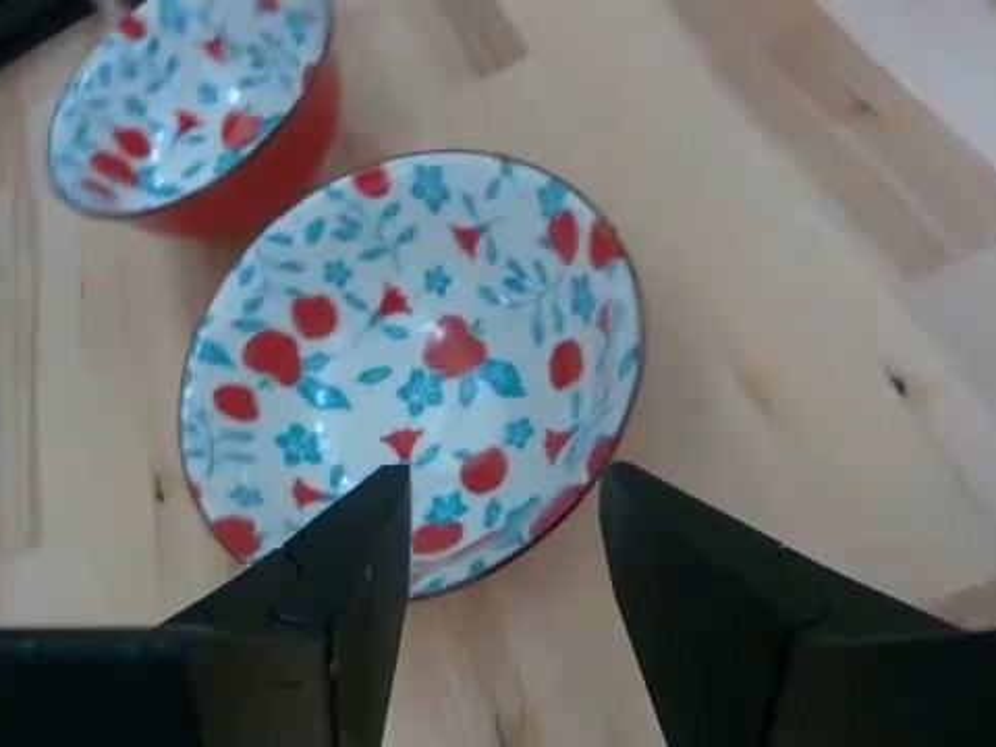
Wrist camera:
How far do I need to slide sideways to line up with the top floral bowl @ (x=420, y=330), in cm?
left: 2.0
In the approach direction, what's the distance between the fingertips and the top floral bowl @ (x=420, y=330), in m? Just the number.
0.109
